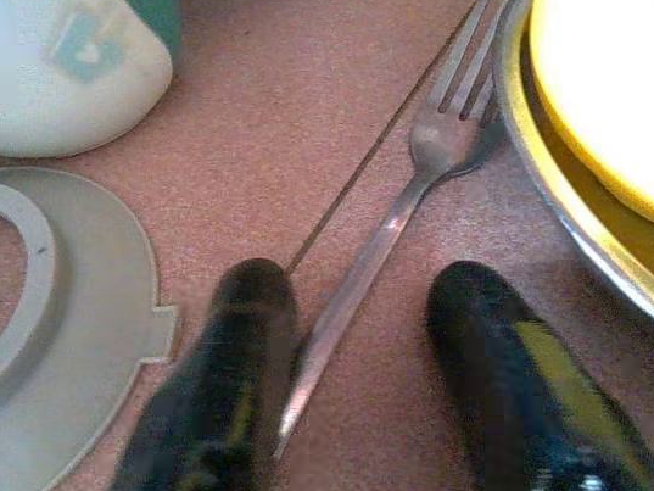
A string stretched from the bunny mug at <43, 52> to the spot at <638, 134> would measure 116 mm.
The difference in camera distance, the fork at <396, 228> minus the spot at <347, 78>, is -33 mm.
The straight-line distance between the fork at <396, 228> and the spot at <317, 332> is 33 mm.
